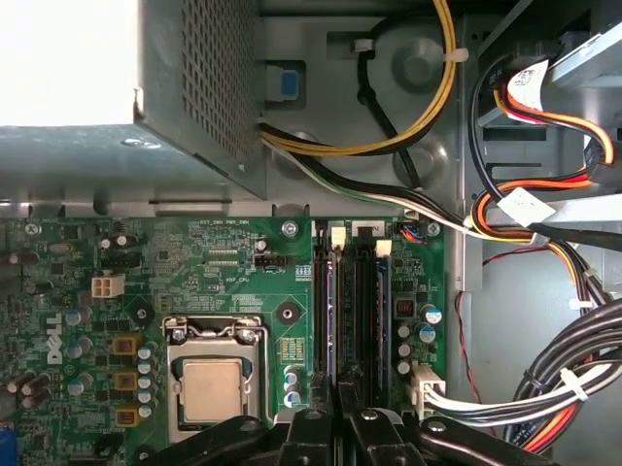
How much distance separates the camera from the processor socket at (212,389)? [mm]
The estimated depth of the processor socket at (212,389) from the camera is 192 mm.

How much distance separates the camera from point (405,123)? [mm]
The estimated depth of point (405,123) from the camera is 204 mm.

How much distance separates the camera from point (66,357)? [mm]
The estimated depth of point (66,357) from the camera is 198 mm.

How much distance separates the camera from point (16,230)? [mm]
The estimated depth of point (16,230) from the camera is 196 mm.

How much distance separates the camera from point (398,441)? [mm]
The estimated depth of point (398,441) from the camera is 88 mm.

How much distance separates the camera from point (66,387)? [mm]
The estimated depth of point (66,387) from the camera is 198 mm.

